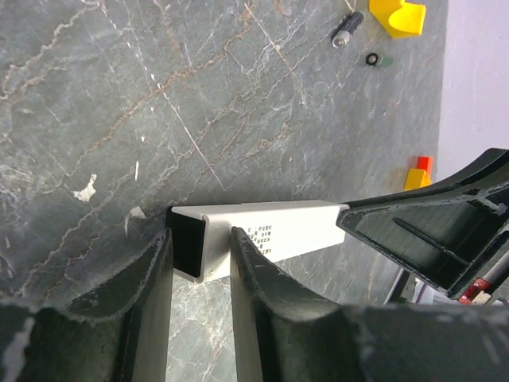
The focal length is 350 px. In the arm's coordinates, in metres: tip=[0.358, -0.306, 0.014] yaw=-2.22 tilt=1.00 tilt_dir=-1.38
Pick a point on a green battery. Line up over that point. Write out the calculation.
Green battery: at (376, 60)
Where the gripper would land: (200, 234)
Error right in the picture ≈ 0.225 m
Error up in the picture ≈ 0.099 m
Picture right, in the arm's axes = (cos(yaw), sin(yaw)) = (cos(-2.22), sin(-2.22)) = (-0.605, -0.797)
Picture up, in the arm's axes = (-sin(yaw), cos(yaw)) = (0.797, -0.605)
Move = error right * picture right + error up * picture up = 0.225 * (-0.605, -0.797) + 0.099 * (0.797, -0.605) = (-0.057, -0.239) m
Target = tip + move = (0.358, -0.306) + (-0.057, -0.239) = (0.301, -0.545) m
Distance to move = sqrt((-0.057)^2 + (-0.239)^2) = 0.246 m
Lined up before moving (within 0.02 m)? 0.246 >= 0.02, so no
